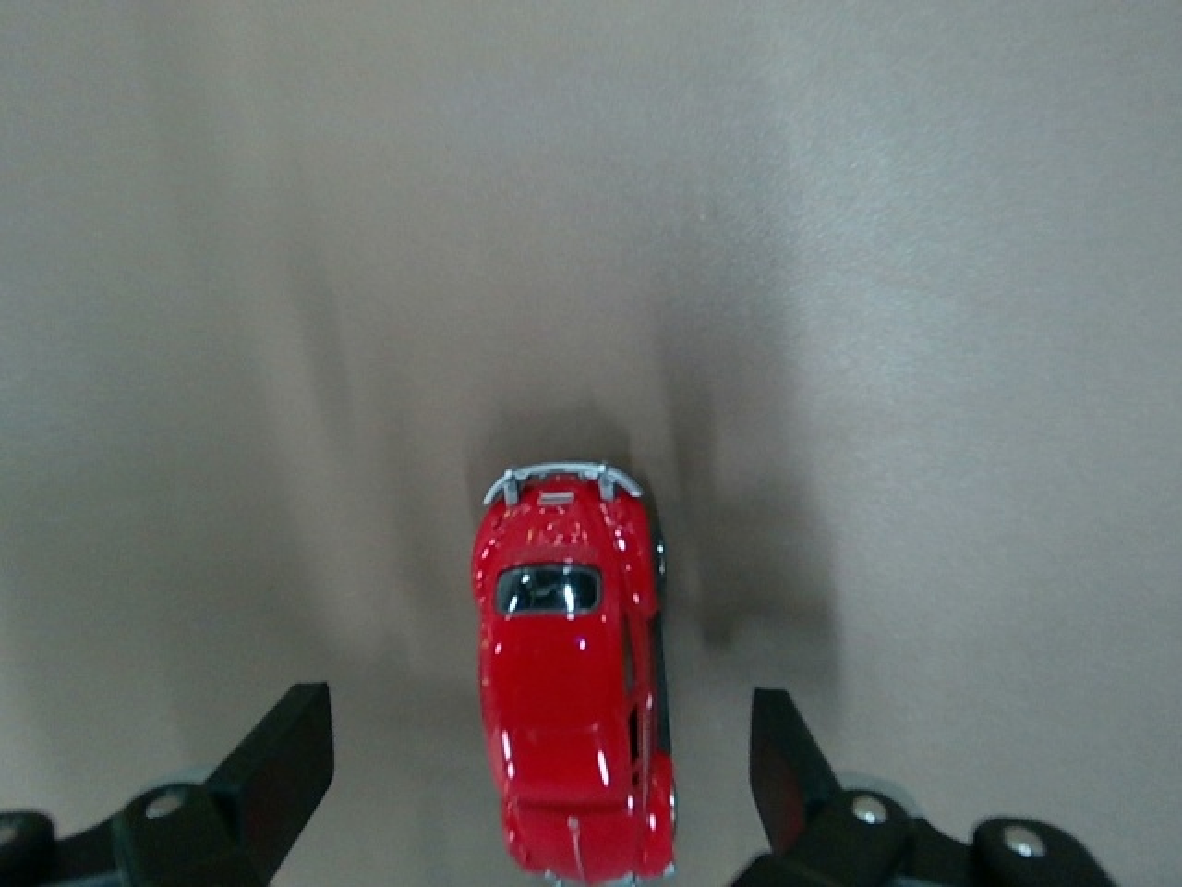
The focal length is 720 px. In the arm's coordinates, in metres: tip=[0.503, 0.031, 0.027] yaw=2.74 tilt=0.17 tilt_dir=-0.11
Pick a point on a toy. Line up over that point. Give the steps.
Toy: at (567, 555)
Where the gripper would land: (548, 706)
Error right in the image ≈ 0.006 m
Error up in the image ≈ 0.037 m
Image right, in the arm's axes = (cos(yaw), sin(yaw)) = (cos(2.74), sin(2.74)) = (-0.920, 0.391)
Image up, in the arm's axes = (-sin(yaw), cos(yaw)) = (-0.391, -0.920)
Move = error right × image right + error up × image up = 0.006 × (-0.920, 0.391) + 0.037 × (-0.391, -0.920) = (-0.020, -0.032) m
Target = tip + move = (0.503, 0.031) + (-0.020, -0.032) = (0.483, -0.001) m
Length of the move = √((-0.020)² + (-0.032)²) = 0.038 m
Lined up already (within 0.02 m)? 0.038 ≥ 0.02, so no
